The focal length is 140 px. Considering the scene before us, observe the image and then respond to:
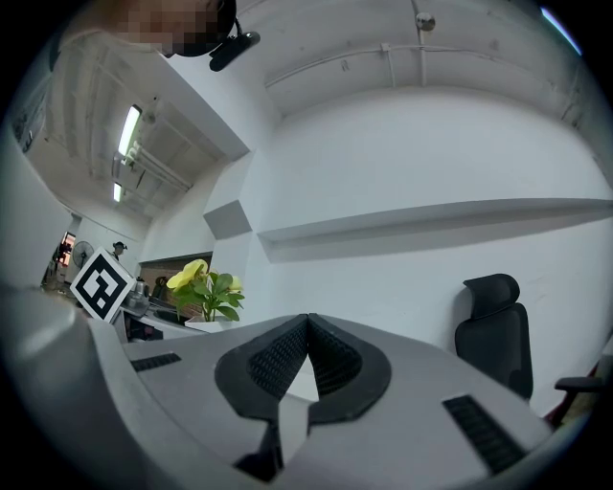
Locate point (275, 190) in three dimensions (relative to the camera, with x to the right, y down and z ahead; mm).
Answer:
(-221, -348, 921)

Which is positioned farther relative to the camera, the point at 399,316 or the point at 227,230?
the point at 227,230

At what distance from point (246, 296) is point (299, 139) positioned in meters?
1.261

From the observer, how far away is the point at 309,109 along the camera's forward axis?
131.0 cm

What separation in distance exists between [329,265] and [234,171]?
94.9 centimetres

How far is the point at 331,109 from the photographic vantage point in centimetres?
112.6

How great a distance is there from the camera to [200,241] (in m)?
1.216

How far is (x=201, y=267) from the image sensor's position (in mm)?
201

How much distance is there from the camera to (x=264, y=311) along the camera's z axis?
804 mm

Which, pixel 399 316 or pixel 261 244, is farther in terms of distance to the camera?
pixel 261 244

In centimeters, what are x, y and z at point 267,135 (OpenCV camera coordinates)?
(-40.1, -105.9, 120.4)

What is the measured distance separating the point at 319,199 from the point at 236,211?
0.490 meters

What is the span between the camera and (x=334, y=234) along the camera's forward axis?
814mm

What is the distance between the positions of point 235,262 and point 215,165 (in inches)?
84.37

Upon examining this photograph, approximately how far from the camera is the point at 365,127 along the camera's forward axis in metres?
0.840

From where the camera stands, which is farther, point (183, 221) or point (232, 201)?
point (183, 221)

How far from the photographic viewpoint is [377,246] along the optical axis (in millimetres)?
697
